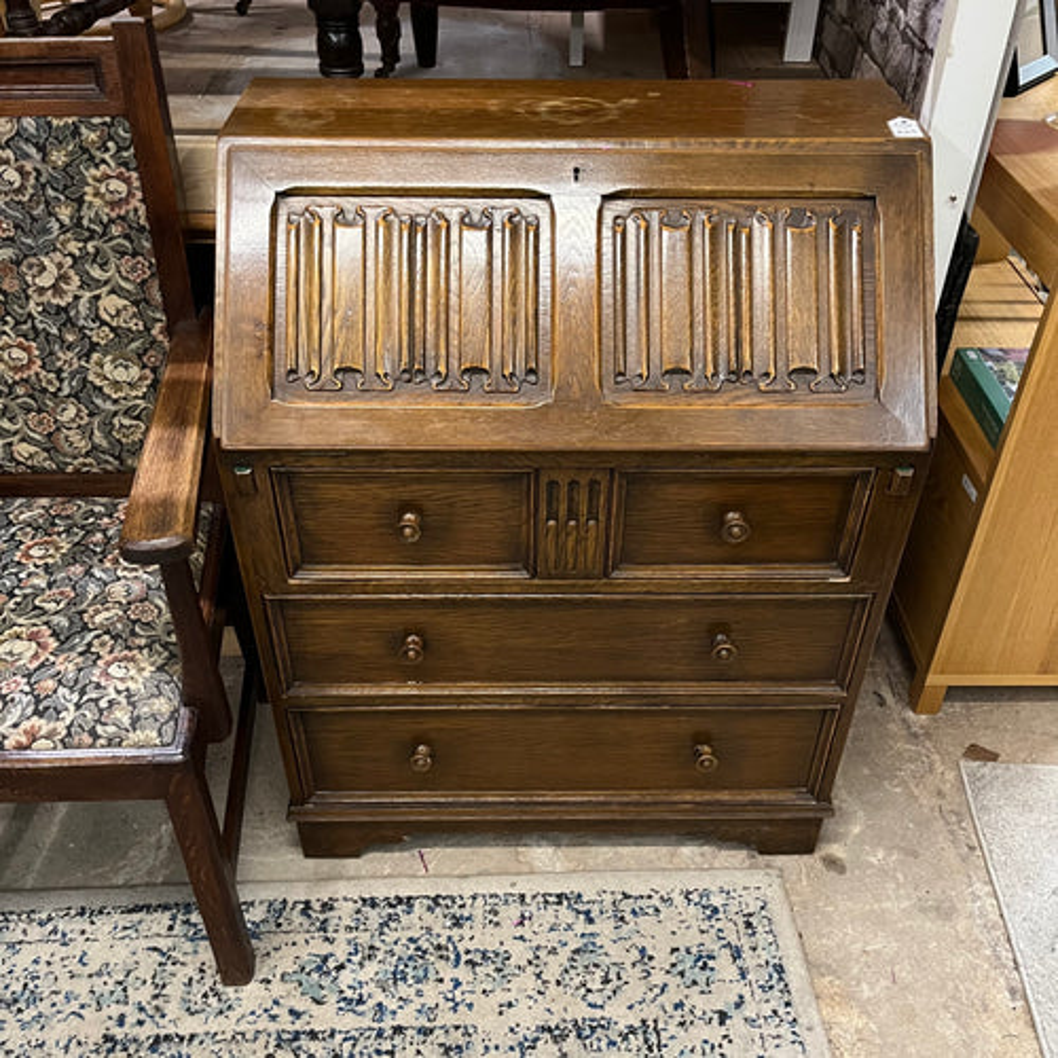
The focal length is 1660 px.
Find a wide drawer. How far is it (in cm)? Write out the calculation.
Pixel: (563, 642)
Endpoints: (276, 642), (855, 637)
Size in pixels = sqrt((855 - 276)**2 + (642 - 637)**2) = 579 px
True size ~ 68.7 cm
Depth = focal length * true size / size in pixels = 1660 * 68.7 / 579 = 197.0 cm
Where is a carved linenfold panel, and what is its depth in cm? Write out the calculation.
Pixel: (413, 299)
Endpoints: (276, 297), (549, 299)
Size in pixels = sqrt((549 - 276)**2 + (299 - 297)**2) = 273 px
True size ~ 29.1 cm
Depth = focal length * true size / size in pixels = 1660 * 29.1 / 273 = 176.9 cm
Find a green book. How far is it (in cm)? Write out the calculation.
Pixel: (989, 384)
Endpoints: (987, 350), (993, 445)
Size in pixels = sqrt((993 - 987)**2 + (445 - 350)**2) = 95 px
True size ~ 13.1 cm
Depth = focal length * true size / size in pixels = 1660 * 13.1 / 95 = 228.9 cm
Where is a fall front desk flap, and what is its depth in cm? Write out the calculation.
Pixel: (572, 265)
Endpoints: (223, 265), (927, 271)
Size in pixels = sqrt((927 - 223)**2 + (271 - 265)**2) = 704 px
True size ~ 75.2 cm
Depth = focal length * true size / size in pixels = 1660 * 75.2 / 704 = 177.3 cm
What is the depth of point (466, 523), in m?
1.850
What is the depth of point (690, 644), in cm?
197.6
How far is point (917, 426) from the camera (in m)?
1.764
